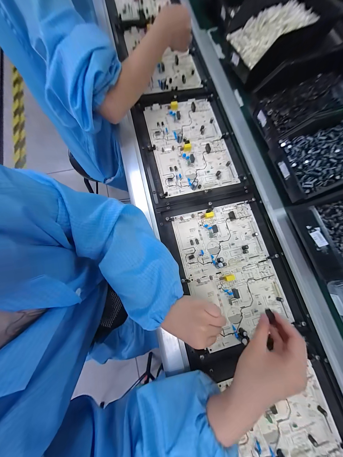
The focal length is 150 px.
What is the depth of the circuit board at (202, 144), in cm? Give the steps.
Endpoints: (179, 102), (205, 189)
Real span ≈ 25.0 cm
Span in pixels = √((205 − 179)² + (189 − 102)²) = 91 px
Depth = focal length × real span ÷ span in pixels = 150 × 25.0 ÷ 91 = 41.2 cm
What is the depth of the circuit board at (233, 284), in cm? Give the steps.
Endpoints: (202, 210), (245, 344)
Real span ≈ 31.1 cm
Span in pixels = √((245 − 202)² + (344 − 210)²) = 141 px
Depth = focal length × real span ÷ span in pixels = 150 × 31.1 ÷ 141 = 33.1 cm
